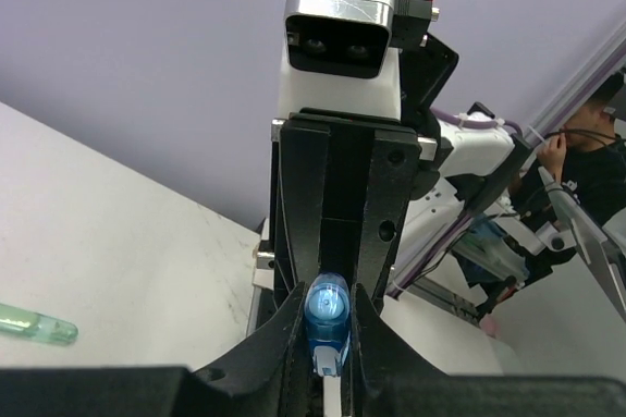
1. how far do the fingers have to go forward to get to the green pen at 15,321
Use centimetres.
Roughly 13.0cm
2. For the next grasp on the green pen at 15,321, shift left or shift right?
Left
